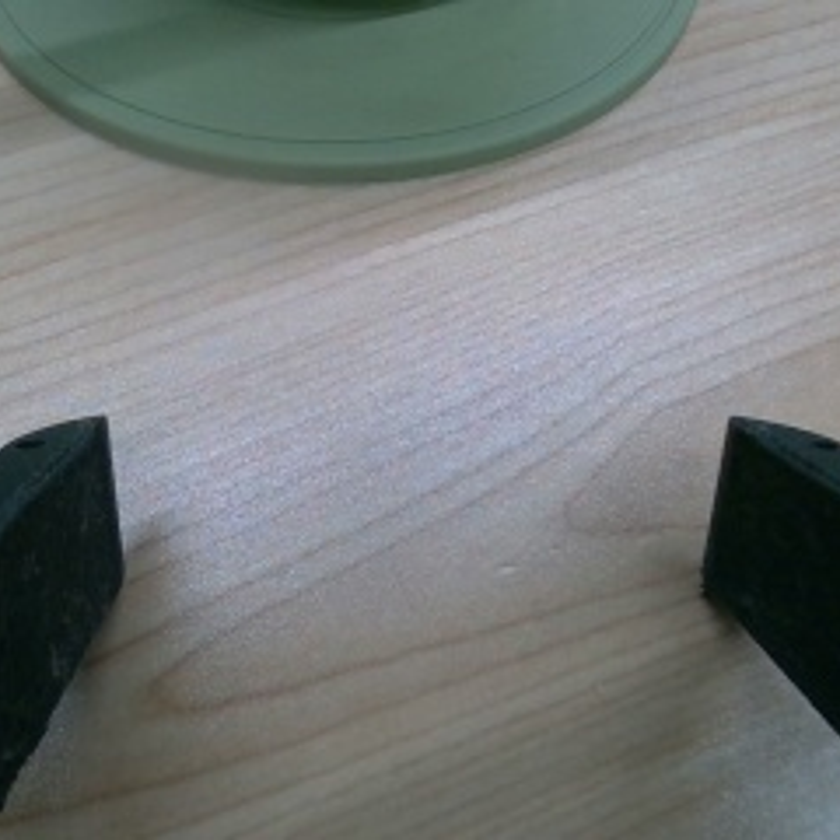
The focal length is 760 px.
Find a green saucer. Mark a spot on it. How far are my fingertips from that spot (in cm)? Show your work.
Where the fingertips would meet: at (404, 470), depth ≈ 11.4 cm
Green saucer: at (334, 85), depth ≈ 14.1 cm
Forward = object depth - fingertip depth = 14.1 - 11.4 = 2.7 cm
Right of the fingertips ≈ -1.1 cm
Down from the fingertips ≈ -7.0 cm
Distance = √(forward² + right² + down²) = √(2.7² + (-1.1)² + (-7.0)²) = 7.6 cm
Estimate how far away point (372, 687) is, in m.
0.10
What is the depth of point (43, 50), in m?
0.15
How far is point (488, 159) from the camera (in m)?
0.14
